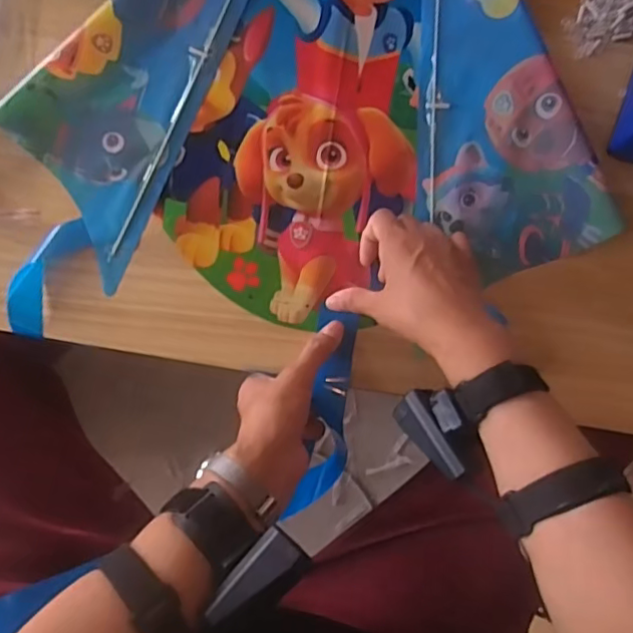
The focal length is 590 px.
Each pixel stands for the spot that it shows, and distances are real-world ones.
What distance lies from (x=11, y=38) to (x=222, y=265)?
27.8 centimetres

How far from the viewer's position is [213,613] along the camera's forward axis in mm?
372

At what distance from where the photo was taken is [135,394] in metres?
1.116

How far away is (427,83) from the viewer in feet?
1.743

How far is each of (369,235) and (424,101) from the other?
0.445 ft

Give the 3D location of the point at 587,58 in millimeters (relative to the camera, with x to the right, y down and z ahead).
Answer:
(247, -235, 527)

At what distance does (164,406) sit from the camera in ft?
3.694

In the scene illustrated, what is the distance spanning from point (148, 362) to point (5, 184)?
1.973 ft

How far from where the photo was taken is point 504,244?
519mm

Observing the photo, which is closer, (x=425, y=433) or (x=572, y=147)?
(x=425, y=433)

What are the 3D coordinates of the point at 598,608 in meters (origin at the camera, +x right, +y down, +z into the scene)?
(0.152, 0.157, 0.308)

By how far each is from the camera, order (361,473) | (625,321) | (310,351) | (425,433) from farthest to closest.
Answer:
(361,473) → (625,321) → (310,351) → (425,433)

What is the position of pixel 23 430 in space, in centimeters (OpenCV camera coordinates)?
(-26.8, 10.5, 56.7)

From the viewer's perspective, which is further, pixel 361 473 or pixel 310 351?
pixel 361 473

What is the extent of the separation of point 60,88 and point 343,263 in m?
0.291

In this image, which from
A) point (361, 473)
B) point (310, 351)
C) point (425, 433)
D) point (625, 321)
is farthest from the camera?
point (361, 473)

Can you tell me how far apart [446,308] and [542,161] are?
19.9cm

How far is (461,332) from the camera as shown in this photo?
1.321 feet

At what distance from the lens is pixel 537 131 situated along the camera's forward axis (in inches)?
20.24

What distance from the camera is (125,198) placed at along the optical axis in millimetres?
541

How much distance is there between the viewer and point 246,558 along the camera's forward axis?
38.9cm

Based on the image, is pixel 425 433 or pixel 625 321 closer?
pixel 425 433

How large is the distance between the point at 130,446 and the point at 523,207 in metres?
0.863
